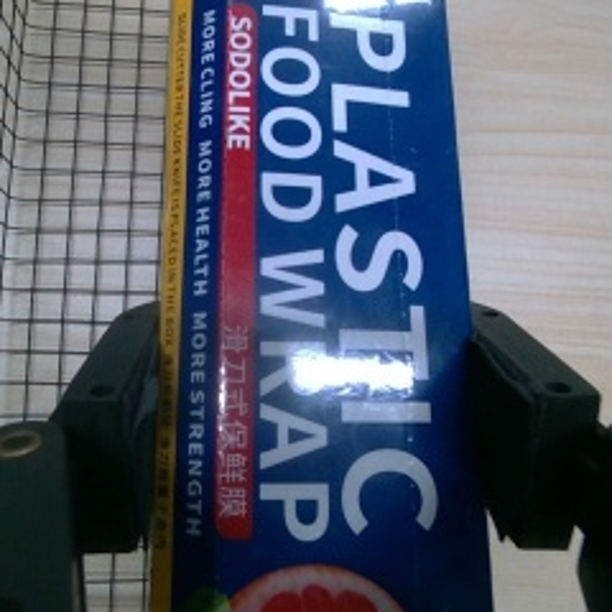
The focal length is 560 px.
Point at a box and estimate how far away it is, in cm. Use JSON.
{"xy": [322, 516], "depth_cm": 8.0}
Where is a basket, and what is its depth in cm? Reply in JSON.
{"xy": [36, 174], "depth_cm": 24.0}
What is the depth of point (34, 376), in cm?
23.0
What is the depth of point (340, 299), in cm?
8.9
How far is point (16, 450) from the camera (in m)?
0.067
